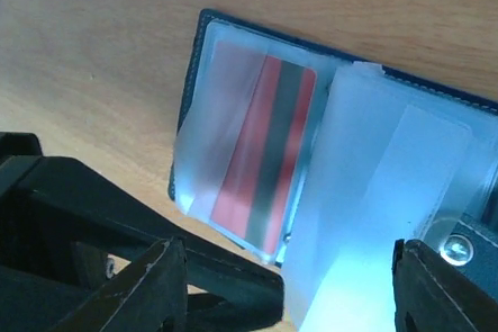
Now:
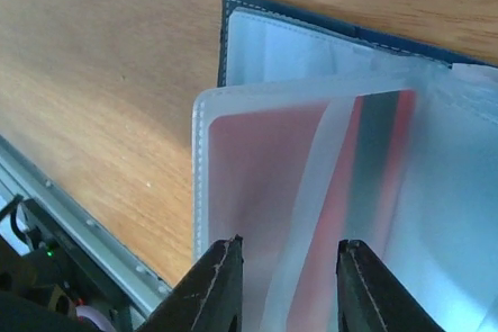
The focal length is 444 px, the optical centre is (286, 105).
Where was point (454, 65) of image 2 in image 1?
[354, 62]
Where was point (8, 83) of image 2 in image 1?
out of view
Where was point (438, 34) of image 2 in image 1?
[347, 45]
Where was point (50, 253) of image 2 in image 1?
out of view
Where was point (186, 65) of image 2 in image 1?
[157, 66]
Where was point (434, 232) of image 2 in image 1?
[336, 170]
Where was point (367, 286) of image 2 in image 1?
on the gripper
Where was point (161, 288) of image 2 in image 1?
hidden
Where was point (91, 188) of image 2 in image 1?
hidden
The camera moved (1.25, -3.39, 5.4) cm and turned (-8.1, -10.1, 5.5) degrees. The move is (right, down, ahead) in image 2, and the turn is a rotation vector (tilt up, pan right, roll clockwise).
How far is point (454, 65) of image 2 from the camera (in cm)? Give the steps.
In image 1: (354, 62)
Lens distortion: small
Without the rotation = (354, 62) rotated by (8.1, 10.1, -5.5) degrees = (432, -17)
Disparity in y = -17 - 65 = -82 px
Pixels from centre = -17 - 105 = -122 px
Depth = (focal length * move down - pixels from centre * move ahead) / disparity = (444 * (-3.39) - (-122) * 5.4) / (-82) = (-1505.16 - (-658.8)) / (-82) = -846.36 / (-82) = 10.3 cm
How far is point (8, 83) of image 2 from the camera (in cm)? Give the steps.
In image 1: out of view, so can't triangulate
Estimated depth ~ 40.2 cm
